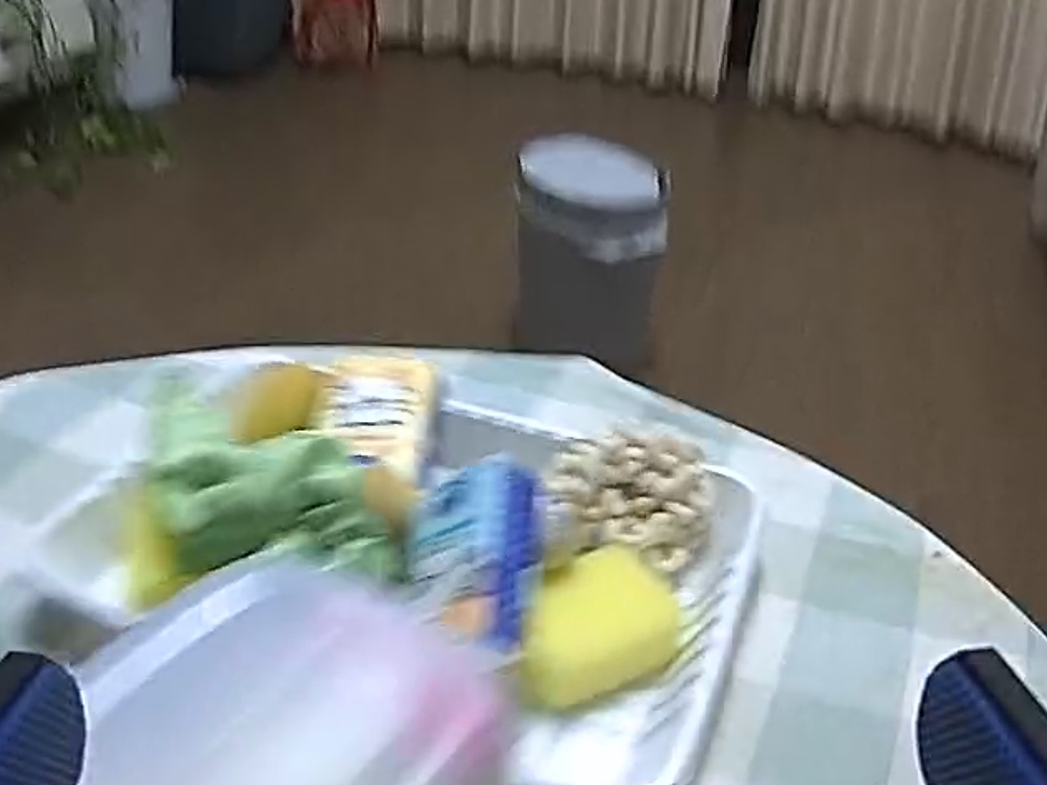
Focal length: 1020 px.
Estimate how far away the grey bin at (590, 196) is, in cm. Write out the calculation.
Physical size ~ 19.9 cm
Edge pixels: (518, 254), (664, 256)
Size in the image = sqrt((664 - 518)**2 + (256 - 254)**2) = 146 px
Depth = focal length * physical size / size in the image = 1020 * 19.9 / 146 = 139.0 cm
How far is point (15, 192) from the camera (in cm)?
202.0
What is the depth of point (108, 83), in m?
2.363
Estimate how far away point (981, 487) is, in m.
1.236
